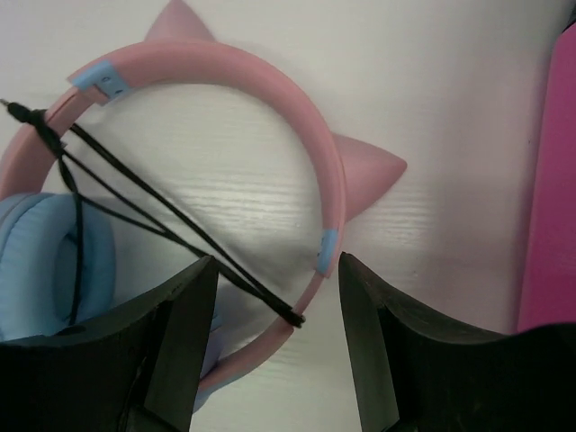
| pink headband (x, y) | x=226, y=67 |
